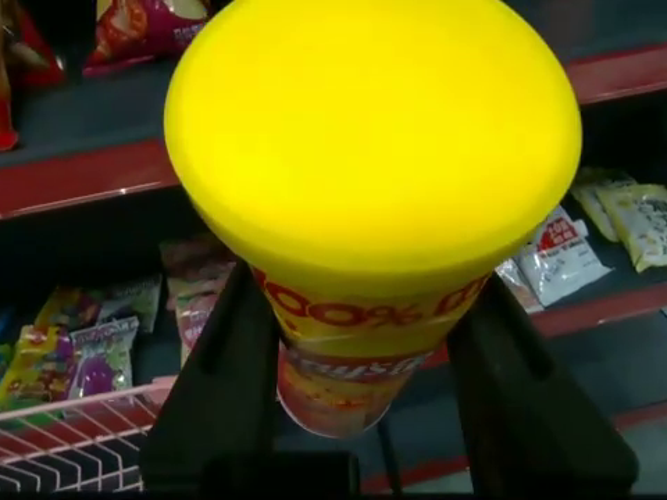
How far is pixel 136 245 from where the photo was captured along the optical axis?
834mm

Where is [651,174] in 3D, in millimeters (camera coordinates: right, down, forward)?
(631, -150, 898)

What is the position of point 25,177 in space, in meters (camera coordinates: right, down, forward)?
(-0.261, -0.062, 0.374)

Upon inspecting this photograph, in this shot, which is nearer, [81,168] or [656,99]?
[81,168]

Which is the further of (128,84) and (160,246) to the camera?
(160,246)

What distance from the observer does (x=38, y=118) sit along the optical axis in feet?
1.393

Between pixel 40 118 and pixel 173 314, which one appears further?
pixel 173 314

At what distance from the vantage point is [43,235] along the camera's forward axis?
2.553 ft

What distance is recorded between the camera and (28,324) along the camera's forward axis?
0.804 metres

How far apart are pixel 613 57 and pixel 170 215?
2.240 feet

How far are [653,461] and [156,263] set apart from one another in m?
1.167

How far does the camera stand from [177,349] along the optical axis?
28.45 inches

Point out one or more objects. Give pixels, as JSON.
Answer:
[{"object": "cart", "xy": [20, 445]}, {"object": "chip can", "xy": [371, 125]}]

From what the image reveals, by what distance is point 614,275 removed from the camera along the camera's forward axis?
747 millimetres

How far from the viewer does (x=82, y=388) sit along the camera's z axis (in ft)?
2.185

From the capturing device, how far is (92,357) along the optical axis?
2.275 feet

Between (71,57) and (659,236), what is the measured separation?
92.4cm

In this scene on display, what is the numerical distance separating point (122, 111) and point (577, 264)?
702 mm
